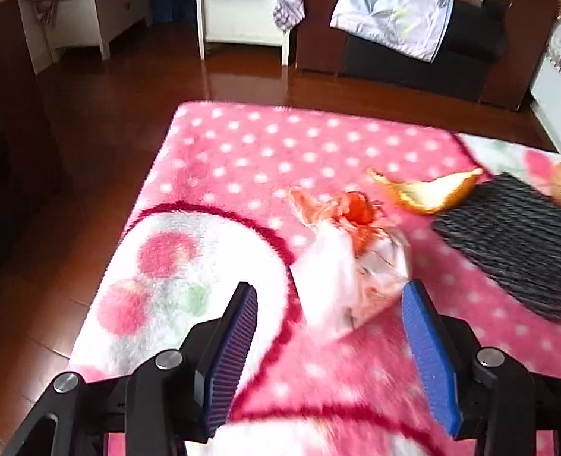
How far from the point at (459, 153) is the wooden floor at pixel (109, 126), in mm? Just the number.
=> 1198
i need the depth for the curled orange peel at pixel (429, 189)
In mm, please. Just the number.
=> 212
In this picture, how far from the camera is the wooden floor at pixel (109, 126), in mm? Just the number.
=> 1143
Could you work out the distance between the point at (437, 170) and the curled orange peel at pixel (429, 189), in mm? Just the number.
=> 27
